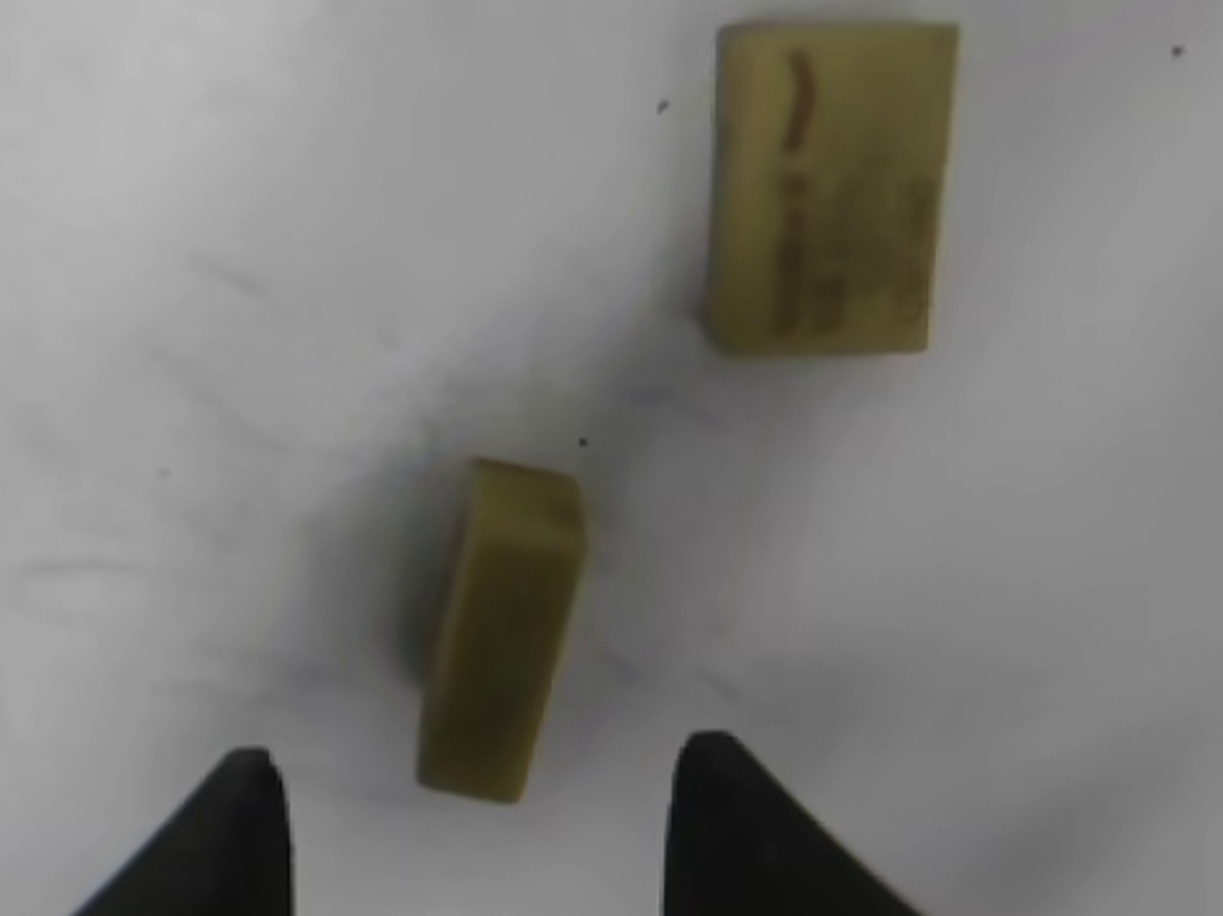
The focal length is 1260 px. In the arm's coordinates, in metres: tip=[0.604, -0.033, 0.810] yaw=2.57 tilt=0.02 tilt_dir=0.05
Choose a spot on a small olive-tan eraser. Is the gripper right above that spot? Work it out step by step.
Small olive-tan eraser: at (498, 629)
Going straight down, the gripper lands at: (485, 733)
Error right in the picture: about 0.000 m
Error up in the picture: about 0.012 m
Picture right, in the arm's axes = (cos(yaw), sin(yaw)) = (cos(2.57), sin(2.57)) = (-0.841, 0.541)
Picture up, in the arm's axes = (-sin(yaw), cos(yaw)) = (-0.541, -0.841)
Move = error right * picture right + error up * picture up = 0.000 * (-0.841, 0.541) + 0.012 * (-0.541, -0.841) = (-0.006, -0.010) m
Goal = tip + move = (0.604, -0.033) + (-0.006, -0.010) = (0.598, -0.043) m
Distance to move = sqrt((-0.006)^2 + (-0.010)^2) = 0.012 m
Lined up (within 0.02 m)? 0.012 < 0.02, so yes
